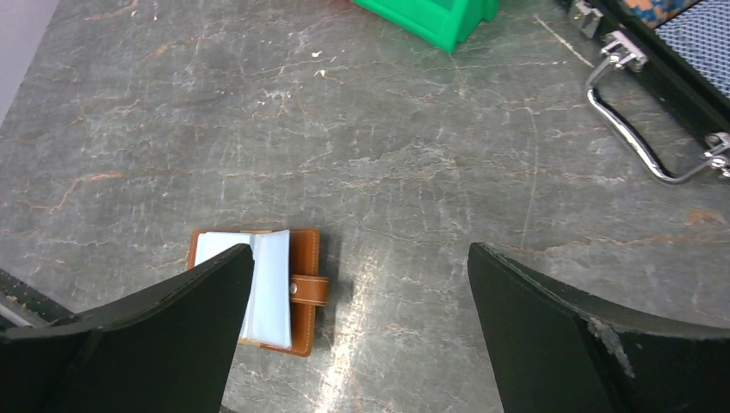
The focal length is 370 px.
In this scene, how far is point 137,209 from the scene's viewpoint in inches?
16.64

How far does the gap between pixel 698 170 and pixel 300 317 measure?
0.292 meters

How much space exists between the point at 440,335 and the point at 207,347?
0.708ft

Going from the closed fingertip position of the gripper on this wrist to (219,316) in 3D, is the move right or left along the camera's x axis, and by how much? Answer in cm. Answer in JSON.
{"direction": "left", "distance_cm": 4.3}

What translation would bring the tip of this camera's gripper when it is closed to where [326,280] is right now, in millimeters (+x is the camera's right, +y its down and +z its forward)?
(-28, 40, 144)

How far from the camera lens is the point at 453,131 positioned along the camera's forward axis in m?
0.319

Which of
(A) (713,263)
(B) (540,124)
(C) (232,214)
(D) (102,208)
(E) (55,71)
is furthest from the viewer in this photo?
(E) (55,71)

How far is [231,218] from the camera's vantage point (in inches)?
14.81

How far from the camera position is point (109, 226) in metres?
0.431

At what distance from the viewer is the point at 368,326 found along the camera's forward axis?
1.001 ft

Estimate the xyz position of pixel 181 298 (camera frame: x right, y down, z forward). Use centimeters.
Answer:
(-4.5, 2.2, 9.1)

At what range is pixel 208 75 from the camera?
0.433 metres

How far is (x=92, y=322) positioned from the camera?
72mm

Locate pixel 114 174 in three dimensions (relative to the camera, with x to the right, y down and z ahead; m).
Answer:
(-0.302, -0.041, 0.448)

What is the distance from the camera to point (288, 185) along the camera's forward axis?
0.362m

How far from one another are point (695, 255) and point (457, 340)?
0.168m

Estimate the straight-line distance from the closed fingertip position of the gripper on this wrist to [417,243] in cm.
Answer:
16.5

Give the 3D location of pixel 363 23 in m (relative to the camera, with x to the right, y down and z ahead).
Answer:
(0.000, -0.187, 0.376)

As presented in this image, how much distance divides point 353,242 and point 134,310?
250mm

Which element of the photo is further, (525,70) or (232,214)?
(232,214)

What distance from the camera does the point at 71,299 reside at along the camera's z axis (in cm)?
42.6

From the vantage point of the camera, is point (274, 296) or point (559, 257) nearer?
point (559, 257)

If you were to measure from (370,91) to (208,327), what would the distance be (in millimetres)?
293

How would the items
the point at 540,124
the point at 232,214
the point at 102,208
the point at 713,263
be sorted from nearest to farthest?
the point at 713,263 → the point at 540,124 → the point at 232,214 → the point at 102,208

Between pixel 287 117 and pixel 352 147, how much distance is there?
0.273 ft

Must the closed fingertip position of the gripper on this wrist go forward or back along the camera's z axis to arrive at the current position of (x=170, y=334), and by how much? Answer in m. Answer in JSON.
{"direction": "back", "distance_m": 0.063}
